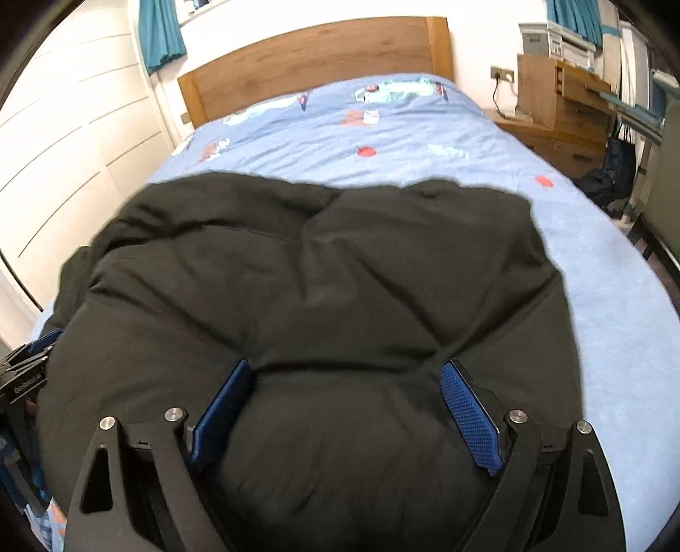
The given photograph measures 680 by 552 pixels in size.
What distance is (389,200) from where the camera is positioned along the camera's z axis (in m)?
0.13

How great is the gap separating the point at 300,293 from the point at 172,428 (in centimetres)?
7.6

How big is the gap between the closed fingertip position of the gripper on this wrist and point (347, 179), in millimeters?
361

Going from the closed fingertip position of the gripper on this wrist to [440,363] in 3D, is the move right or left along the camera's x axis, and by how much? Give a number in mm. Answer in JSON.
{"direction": "right", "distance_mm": 41}

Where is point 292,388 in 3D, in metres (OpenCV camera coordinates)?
(-0.023, 0.042, 0.104)

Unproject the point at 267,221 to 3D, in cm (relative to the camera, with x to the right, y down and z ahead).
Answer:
(-4.0, -3.5, 12.7)

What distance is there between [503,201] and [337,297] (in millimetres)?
110

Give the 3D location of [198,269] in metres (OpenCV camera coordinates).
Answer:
(-0.074, -0.010, 0.116)

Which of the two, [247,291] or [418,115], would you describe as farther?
[418,115]

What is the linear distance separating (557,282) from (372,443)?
137 mm

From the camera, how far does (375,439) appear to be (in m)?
0.09

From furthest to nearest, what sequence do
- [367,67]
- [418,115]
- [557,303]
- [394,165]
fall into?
[367,67] > [418,115] > [394,165] > [557,303]

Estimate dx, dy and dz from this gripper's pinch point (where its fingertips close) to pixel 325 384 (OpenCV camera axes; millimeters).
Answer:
(-10, 4, -24)

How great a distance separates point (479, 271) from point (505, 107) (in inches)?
68.55

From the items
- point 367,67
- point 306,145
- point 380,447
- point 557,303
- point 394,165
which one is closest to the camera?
point 380,447

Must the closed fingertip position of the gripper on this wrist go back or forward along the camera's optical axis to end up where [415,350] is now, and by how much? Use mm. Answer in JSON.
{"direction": "back", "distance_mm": 22}

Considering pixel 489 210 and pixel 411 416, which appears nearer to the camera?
pixel 411 416

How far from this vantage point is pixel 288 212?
0.13 meters

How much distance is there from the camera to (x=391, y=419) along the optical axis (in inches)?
3.66

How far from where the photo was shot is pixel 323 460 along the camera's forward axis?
80 mm

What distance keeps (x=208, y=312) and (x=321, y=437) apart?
0.249 feet

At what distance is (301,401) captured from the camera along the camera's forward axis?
9.9cm

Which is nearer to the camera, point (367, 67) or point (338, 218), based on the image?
point (338, 218)

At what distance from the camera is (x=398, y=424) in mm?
91

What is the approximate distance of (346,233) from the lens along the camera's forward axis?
0.12 metres

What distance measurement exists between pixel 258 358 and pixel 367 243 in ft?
0.23

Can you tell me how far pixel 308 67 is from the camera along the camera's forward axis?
1.00 metres
